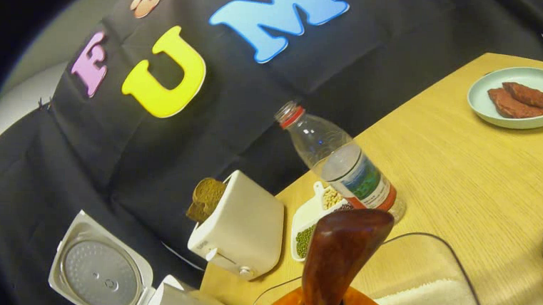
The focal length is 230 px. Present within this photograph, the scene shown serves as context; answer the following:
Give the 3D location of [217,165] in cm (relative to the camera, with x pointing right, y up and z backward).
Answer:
(-18.3, -4.6, -76.9)

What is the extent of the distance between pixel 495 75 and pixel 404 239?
0.400m

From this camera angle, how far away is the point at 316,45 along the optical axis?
21.85 inches

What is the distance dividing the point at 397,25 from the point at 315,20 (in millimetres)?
223

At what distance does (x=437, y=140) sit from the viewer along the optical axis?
12.60 inches

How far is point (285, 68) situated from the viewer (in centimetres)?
60.3

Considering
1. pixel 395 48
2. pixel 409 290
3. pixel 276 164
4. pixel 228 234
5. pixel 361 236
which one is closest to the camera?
pixel 361 236

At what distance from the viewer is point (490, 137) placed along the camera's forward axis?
0.224 meters

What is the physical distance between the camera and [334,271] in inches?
2.92

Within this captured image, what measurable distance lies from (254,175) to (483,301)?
71.4 cm

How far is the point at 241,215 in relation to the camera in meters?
0.414

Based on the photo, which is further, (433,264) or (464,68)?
(464,68)

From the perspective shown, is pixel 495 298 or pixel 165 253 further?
pixel 165 253

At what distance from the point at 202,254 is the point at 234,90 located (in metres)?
0.504

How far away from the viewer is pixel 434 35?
1.456ft

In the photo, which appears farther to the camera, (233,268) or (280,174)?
(280,174)

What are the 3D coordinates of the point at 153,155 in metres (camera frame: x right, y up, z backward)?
(-0.451, 0.006, -0.786)

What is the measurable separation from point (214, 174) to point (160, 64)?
1.610ft

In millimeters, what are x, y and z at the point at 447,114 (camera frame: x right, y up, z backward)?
(332, 103, -347)

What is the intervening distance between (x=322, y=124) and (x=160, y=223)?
924 mm

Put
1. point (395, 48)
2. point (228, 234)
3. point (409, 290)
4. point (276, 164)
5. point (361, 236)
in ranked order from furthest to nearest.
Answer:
1. point (276, 164)
2. point (395, 48)
3. point (228, 234)
4. point (409, 290)
5. point (361, 236)

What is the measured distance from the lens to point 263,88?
641mm

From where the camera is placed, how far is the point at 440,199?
0.232m
